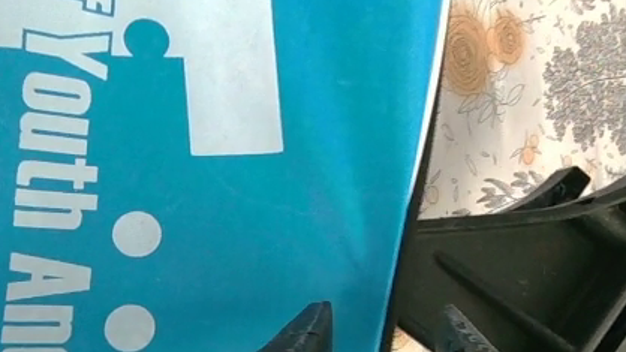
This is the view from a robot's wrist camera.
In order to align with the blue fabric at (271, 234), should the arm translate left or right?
The answer is left.
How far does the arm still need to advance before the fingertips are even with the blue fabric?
Close to 2.7 centimeters.
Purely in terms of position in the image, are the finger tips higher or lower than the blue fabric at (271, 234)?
In the image, the finger tips appear lower than the blue fabric at (271, 234).
